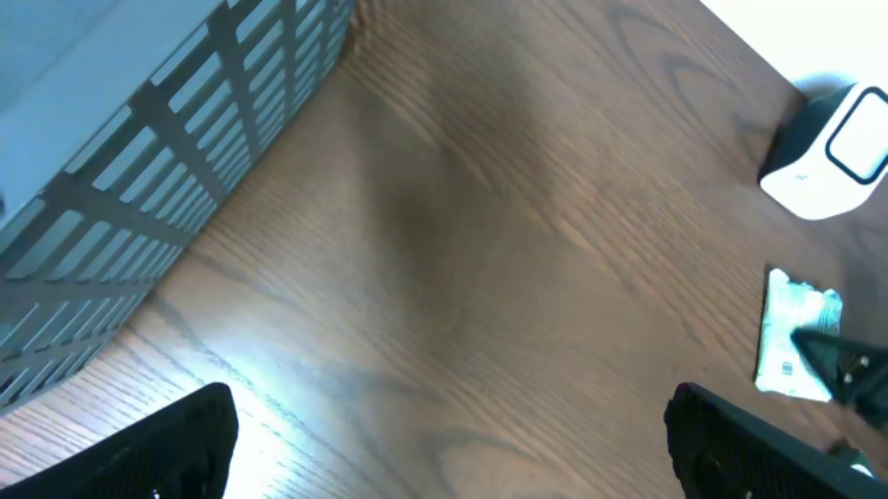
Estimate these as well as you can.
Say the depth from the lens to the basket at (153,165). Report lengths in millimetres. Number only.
185
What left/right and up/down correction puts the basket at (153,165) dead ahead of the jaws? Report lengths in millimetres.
left: 121, then up: 22
